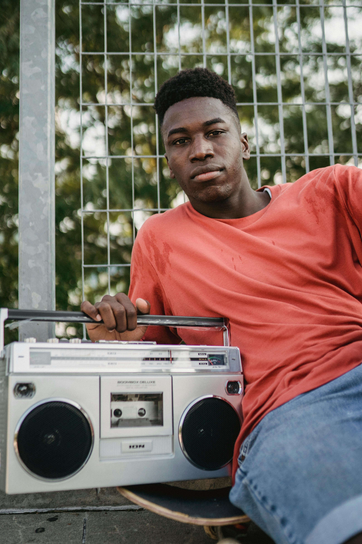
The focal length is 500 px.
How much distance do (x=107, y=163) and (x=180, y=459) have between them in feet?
3.66

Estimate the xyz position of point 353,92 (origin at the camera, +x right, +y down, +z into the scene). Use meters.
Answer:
(1.00, -1.04, 2.85)

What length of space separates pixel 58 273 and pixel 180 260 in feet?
6.19

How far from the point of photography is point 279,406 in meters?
1.04

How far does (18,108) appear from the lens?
2.94m

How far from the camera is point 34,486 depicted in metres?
1.01

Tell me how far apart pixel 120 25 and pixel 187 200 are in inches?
59.2

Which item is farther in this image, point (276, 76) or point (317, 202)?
point (276, 76)

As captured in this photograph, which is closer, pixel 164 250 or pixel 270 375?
pixel 270 375

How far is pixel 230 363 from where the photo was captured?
1195 mm

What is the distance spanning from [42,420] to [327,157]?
2.81 metres

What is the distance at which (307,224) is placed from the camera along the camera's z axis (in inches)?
49.6

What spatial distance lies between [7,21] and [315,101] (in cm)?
205

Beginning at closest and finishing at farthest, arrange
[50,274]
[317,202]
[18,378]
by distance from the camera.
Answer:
1. [18,378]
2. [317,202]
3. [50,274]

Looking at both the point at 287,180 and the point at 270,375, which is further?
the point at 287,180

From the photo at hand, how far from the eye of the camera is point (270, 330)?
1165mm

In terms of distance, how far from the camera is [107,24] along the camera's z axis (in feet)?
9.96

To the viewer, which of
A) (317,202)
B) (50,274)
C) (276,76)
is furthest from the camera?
(276,76)

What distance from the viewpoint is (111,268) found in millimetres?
3147

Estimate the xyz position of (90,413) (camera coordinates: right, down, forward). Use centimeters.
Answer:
(-19, 29, 106)

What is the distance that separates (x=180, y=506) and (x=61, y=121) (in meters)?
2.84

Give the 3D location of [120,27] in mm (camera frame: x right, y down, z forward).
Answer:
(-379, -1524, 3073)

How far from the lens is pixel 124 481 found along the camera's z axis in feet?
3.49
